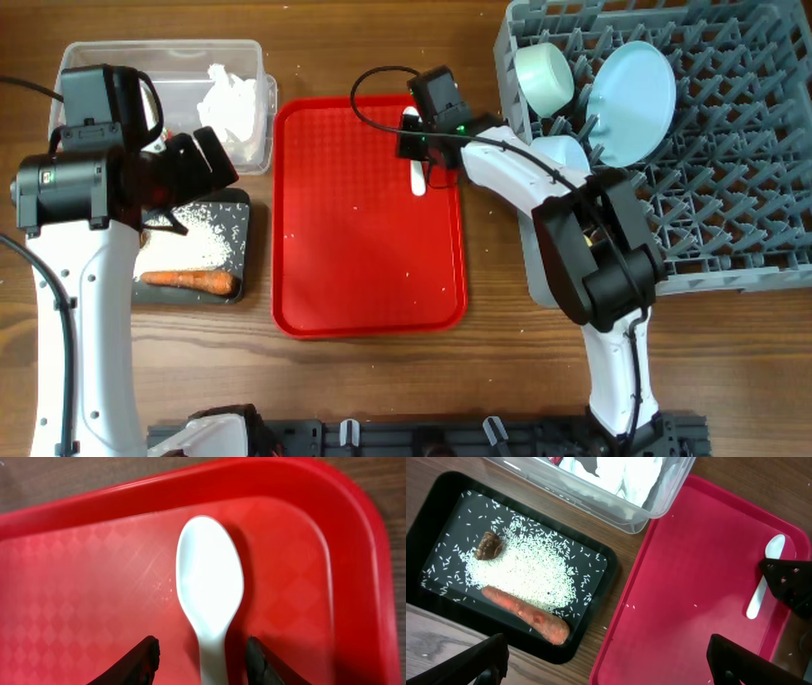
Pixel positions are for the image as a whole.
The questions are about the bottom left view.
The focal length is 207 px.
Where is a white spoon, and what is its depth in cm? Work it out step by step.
Location: (209, 584)
Endpoints: (179, 601), (241, 599)
Apparent size = √((241 − 179)² + (601 − 599)²) = 62 px
Physical size ≈ 3.1 cm
Depth = focal length × physical size ÷ apparent size = 207 × 3.1 ÷ 62 = 10.4 cm
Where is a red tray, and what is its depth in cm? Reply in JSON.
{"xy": [75, 571], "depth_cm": 14.2}
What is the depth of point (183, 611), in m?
0.112
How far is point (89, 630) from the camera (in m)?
0.135
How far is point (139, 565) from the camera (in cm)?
12.3
